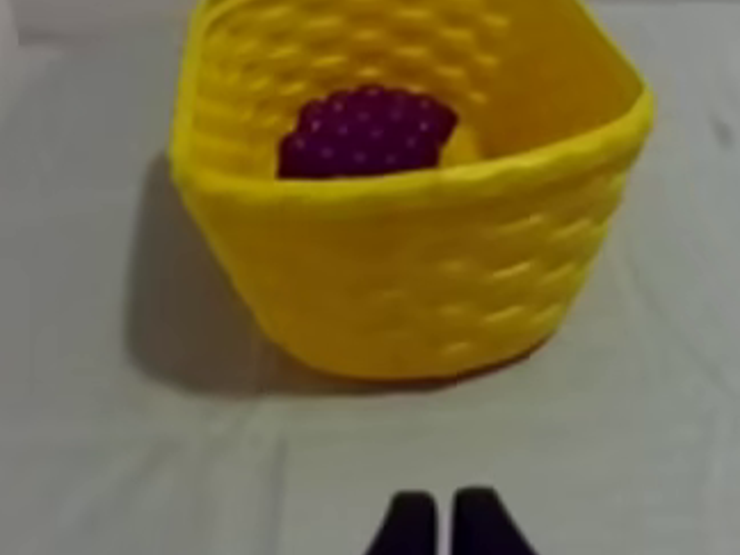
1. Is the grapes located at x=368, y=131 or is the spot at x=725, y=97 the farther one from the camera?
spot at x=725, y=97
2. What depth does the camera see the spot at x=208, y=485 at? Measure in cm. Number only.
35.1
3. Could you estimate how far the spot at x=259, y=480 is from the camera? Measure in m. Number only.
0.350
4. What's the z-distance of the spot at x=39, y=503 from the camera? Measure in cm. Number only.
34.9
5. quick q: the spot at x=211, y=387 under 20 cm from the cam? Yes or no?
no
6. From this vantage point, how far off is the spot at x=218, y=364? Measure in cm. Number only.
40.3
